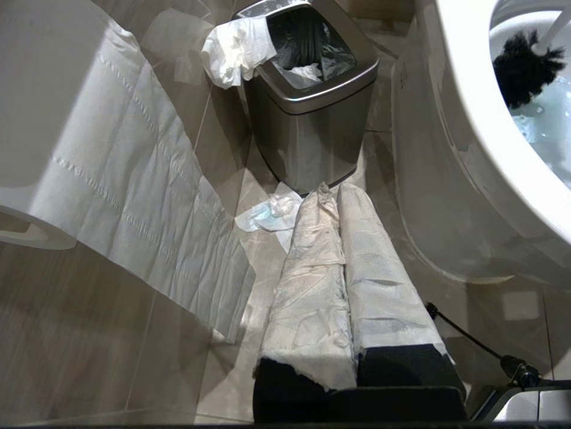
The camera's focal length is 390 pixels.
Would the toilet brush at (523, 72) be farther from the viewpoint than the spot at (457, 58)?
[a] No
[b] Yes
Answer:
[b]
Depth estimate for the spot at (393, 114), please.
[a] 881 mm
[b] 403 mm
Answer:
[a]
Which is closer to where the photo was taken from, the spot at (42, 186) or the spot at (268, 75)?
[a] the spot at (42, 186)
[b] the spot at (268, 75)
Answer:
[a]
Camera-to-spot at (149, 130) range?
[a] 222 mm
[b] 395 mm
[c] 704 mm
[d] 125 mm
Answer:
[a]
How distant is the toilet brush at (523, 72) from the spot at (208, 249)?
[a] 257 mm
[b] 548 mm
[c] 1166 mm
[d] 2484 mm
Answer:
[b]
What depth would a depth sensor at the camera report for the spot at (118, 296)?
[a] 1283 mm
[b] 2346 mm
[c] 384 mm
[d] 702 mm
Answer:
[c]
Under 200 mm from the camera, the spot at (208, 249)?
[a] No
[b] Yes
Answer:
[a]
